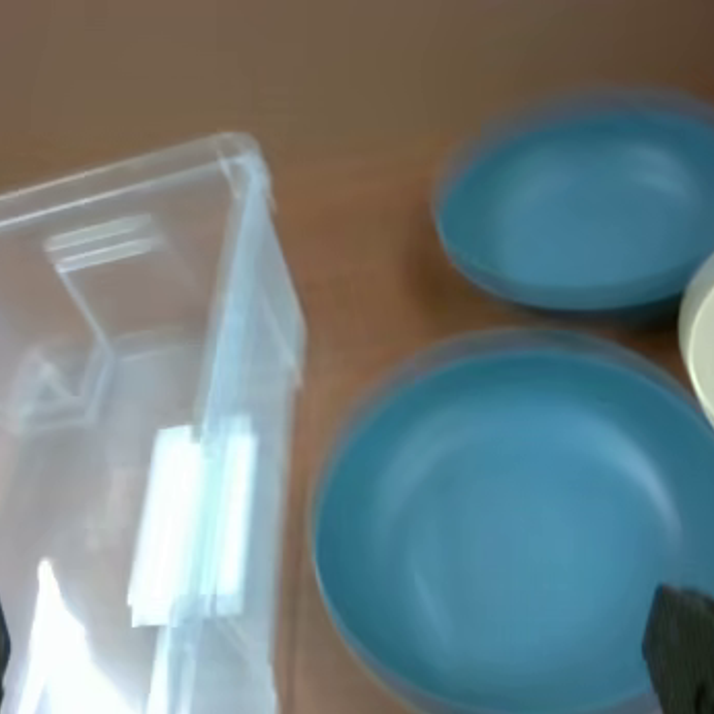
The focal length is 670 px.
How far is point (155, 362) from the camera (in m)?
0.520
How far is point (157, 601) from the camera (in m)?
0.387
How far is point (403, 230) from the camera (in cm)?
54.3
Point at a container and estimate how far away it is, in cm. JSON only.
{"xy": [40, 422], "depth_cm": 51.7}
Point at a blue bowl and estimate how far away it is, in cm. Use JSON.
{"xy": [535, 494], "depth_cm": 36.4}
